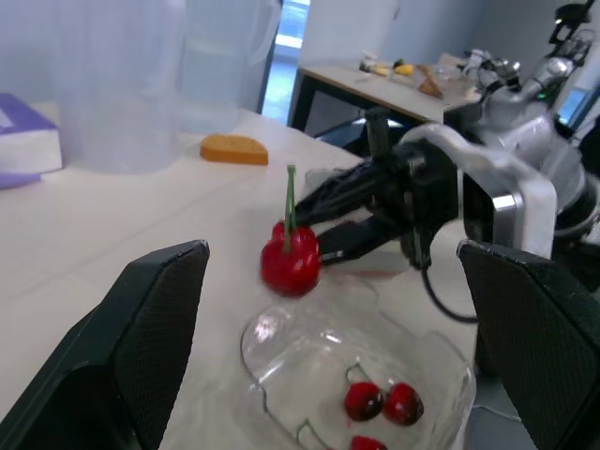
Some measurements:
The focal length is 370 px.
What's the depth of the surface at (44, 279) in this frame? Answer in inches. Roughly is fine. 13 in
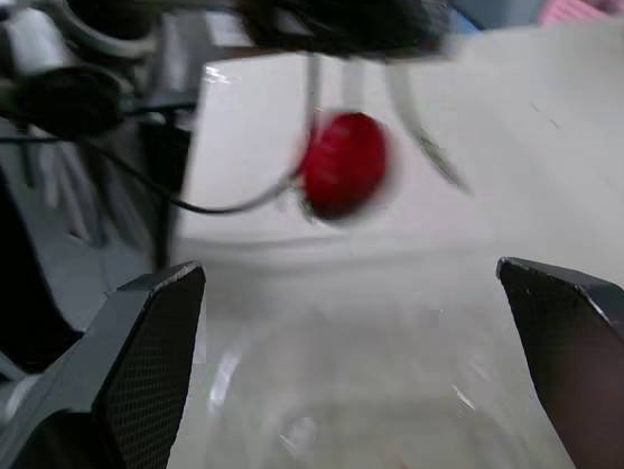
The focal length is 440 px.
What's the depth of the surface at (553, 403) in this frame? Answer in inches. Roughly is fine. 3 in
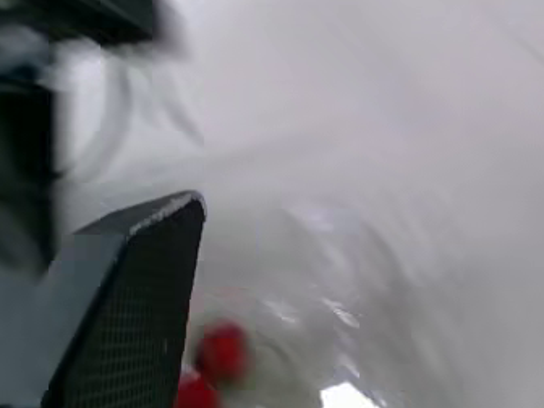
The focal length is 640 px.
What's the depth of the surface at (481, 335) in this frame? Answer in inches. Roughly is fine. 13 in
